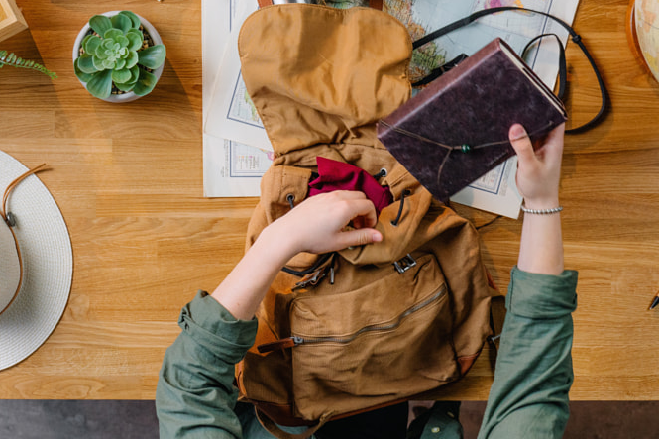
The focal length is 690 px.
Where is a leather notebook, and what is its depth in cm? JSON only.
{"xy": [469, 120], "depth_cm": 80.1}
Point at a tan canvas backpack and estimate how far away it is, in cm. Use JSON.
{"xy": [362, 287], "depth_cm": 90.8}
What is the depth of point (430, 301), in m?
0.919
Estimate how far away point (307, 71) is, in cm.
92.1
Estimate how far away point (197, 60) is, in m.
0.996
